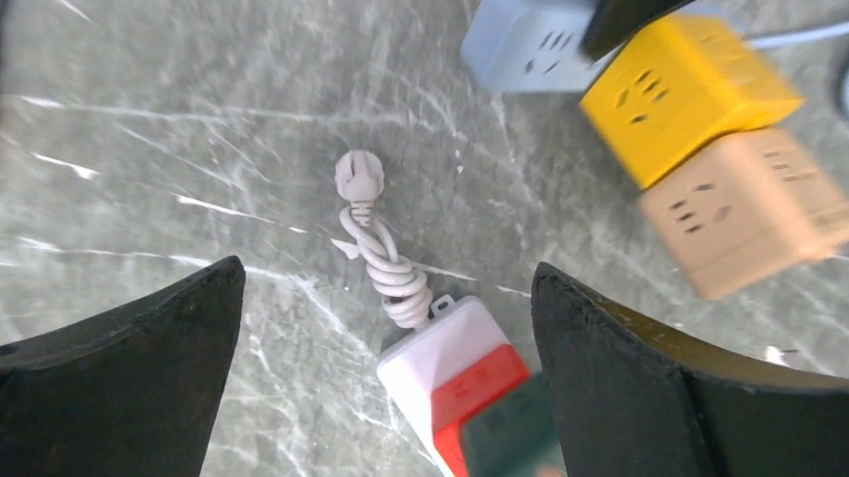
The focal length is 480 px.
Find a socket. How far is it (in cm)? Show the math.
Position in the image: (750, 215)
Endpoints: (706, 148), (787, 266)
Apparent size = √((787 - 706)² + (266 - 148)²) = 143 px
Actual size ≈ 5.6 cm
Depth = focal length · actual size / apparent size = 480 · 5.6 / 143 = 18.8 cm
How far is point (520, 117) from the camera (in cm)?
32.3
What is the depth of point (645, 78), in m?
0.222
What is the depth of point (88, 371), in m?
0.075
